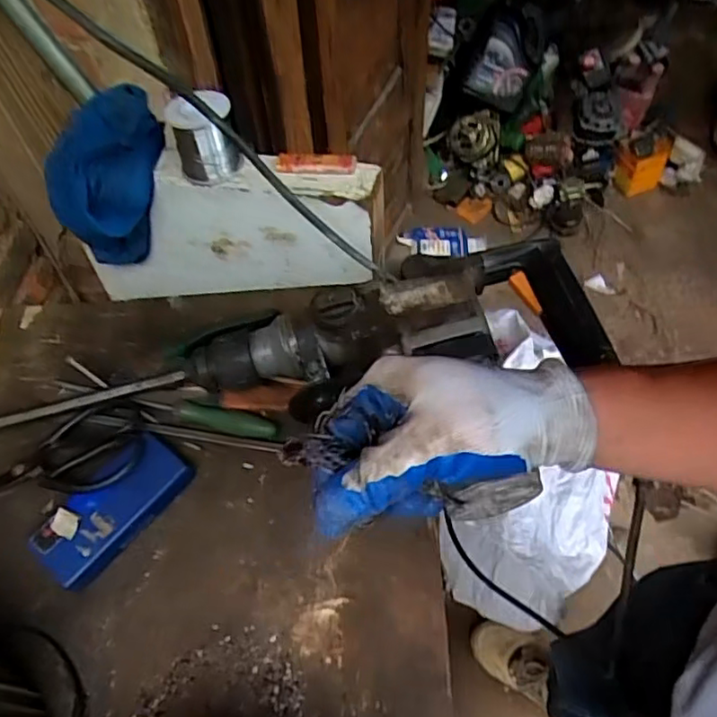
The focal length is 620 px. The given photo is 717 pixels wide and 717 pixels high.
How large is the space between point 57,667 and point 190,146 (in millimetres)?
431

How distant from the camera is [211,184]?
568 mm

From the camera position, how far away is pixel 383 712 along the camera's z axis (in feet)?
1.51

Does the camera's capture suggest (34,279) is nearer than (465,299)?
No

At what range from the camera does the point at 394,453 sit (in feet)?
0.95

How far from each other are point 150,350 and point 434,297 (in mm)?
278

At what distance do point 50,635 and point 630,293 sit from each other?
46.37 inches

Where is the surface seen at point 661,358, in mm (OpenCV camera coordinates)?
(619, -1, 1258)

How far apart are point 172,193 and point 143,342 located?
0.15m

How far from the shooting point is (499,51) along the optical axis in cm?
97.8

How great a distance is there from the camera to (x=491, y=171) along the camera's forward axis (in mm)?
1251

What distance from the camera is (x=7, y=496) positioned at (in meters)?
0.53

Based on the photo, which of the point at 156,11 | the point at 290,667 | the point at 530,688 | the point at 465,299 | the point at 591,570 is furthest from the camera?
the point at 530,688

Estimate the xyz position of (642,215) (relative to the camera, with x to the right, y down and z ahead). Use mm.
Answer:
(583, -294, 1264)

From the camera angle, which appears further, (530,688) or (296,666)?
(530,688)

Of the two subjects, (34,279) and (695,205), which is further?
(695,205)

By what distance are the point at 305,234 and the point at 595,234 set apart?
2.943 ft

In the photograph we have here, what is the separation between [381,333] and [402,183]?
0.71 m

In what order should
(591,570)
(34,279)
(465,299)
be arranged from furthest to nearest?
(591,570)
(34,279)
(465,299)

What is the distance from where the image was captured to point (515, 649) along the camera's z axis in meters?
1.10

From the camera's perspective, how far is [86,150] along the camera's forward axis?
0.56 m

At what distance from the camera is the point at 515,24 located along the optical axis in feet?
3.01

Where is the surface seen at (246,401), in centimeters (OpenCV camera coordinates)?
(-10.5, 4.0, 57.8)
